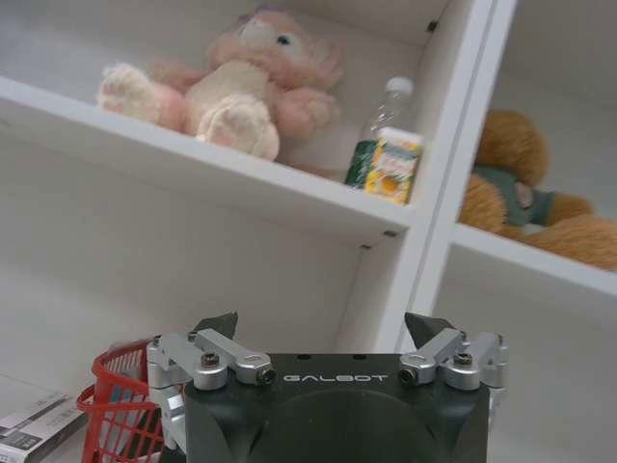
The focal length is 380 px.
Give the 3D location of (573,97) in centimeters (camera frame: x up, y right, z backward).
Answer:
(22.0, 43.1, -59.7)

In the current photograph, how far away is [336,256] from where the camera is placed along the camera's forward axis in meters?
0.558

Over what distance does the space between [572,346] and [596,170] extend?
0.276 meters

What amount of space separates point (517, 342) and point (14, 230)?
2.496 feet

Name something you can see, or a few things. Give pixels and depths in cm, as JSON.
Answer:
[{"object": "pink bear", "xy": [227, 81], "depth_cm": 45.3}]

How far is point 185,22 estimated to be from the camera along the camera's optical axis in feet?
1.975

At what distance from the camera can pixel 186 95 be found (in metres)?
0.458

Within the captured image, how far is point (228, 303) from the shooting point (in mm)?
546

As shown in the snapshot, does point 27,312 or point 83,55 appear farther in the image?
point 83,55

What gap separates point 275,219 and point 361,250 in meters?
0.134

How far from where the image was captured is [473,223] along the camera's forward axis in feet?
1.176

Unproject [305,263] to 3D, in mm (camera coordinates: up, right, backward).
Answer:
(-42, 2, -556)

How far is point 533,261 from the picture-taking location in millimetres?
323

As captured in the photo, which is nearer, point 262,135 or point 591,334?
point 262,135

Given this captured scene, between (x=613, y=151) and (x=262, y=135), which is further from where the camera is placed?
(x=613, y=151)

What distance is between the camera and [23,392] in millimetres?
501

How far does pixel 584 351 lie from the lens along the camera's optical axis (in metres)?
0.546

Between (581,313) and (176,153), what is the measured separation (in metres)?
0.515
